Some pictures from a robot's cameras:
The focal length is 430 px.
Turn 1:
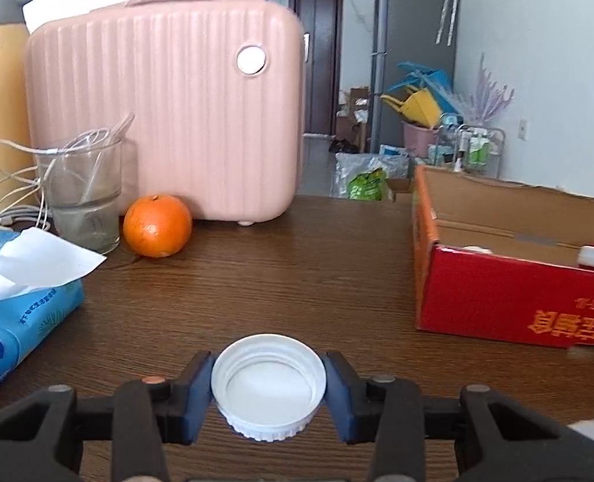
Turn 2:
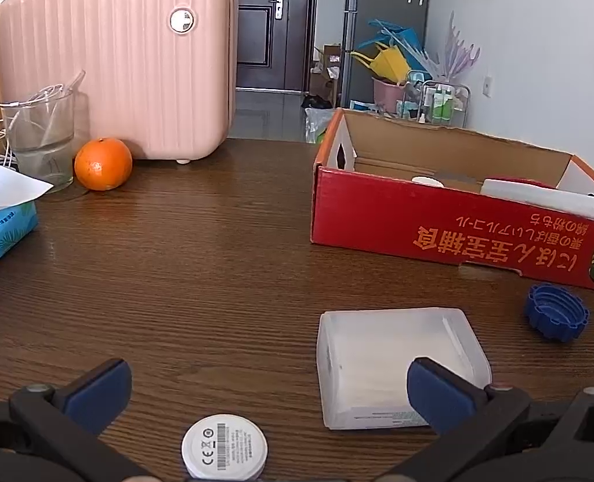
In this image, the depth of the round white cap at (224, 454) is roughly 18.1 centimeters.
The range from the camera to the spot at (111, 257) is 33.0 centimeters.
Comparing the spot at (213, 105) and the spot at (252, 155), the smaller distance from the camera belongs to the spot at (213, 105).
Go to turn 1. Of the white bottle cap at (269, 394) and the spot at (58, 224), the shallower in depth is the white bottle cap at (269, 394).
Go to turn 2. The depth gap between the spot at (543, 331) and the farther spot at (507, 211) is 4.2 centimeters.
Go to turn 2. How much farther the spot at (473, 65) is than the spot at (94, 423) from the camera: 175.4 centimeters.
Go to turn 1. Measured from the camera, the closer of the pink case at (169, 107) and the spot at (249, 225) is the pink case at (169, 107).
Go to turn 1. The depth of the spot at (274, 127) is 40.4 centimeters.
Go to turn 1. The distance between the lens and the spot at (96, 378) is 24.0 centimeters.
